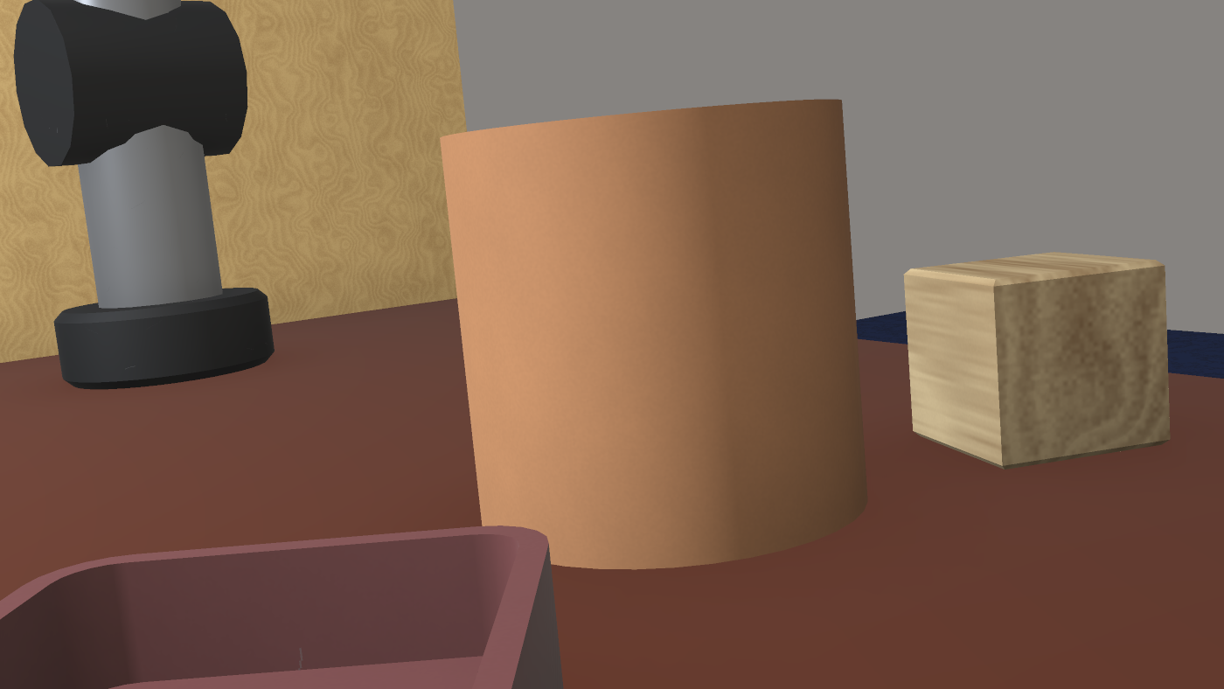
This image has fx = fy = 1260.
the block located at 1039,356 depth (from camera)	296 millimeters
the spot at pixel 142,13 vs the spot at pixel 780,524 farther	the spot at pixel 142,13
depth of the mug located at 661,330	243 millimeters
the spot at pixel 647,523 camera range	248 millimeters
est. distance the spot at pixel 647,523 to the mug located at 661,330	38 millimeters
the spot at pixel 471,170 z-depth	256 millimeters
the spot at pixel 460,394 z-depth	472 millimeters
